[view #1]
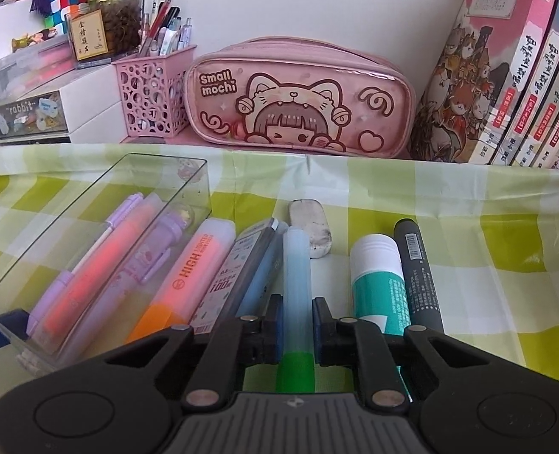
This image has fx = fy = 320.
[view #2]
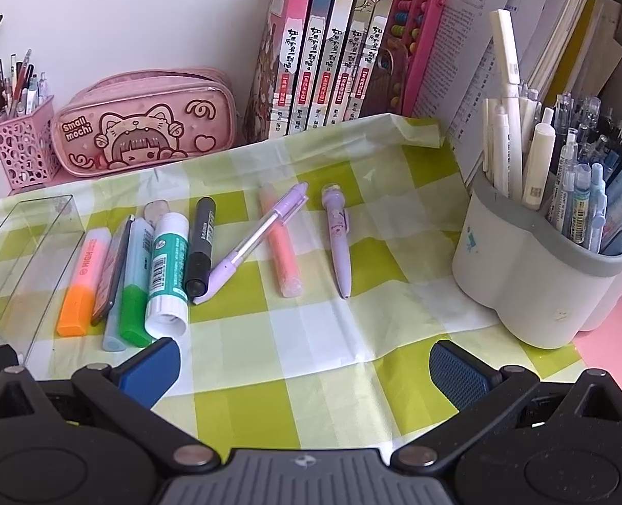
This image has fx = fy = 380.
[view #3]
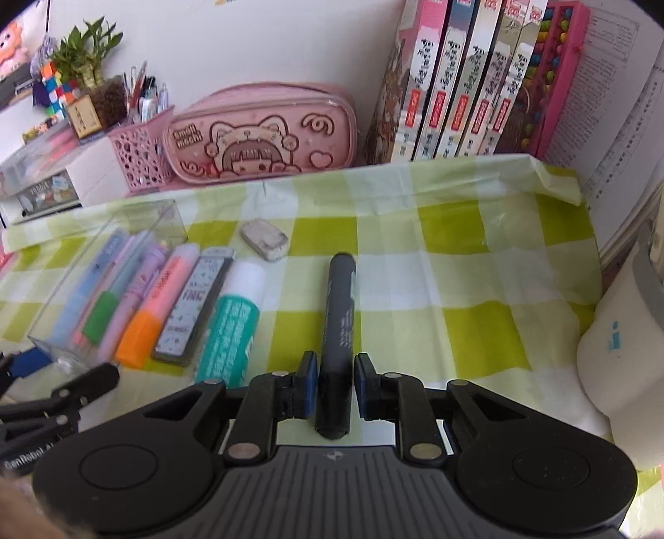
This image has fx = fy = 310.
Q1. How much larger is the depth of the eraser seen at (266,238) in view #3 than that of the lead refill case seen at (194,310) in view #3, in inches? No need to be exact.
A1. 2 inches

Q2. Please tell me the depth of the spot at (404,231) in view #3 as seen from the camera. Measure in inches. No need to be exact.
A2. 10 inches

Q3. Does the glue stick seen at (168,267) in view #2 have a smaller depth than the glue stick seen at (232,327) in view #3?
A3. no

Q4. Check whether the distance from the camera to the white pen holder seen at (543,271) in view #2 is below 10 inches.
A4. yes

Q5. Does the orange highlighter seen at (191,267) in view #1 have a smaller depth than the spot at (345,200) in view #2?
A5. yes

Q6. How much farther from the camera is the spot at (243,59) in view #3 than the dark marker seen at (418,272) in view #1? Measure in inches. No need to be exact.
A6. 5 inches

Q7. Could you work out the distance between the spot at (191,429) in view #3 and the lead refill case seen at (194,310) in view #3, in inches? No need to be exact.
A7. 6 inches

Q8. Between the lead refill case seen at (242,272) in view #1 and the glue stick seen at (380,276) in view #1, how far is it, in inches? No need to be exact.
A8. 3 inches

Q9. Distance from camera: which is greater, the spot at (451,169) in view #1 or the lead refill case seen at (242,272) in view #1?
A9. the spot at (451,169) in view #1

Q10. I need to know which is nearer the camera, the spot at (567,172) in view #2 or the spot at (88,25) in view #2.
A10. the spot at (567,172) in view #2

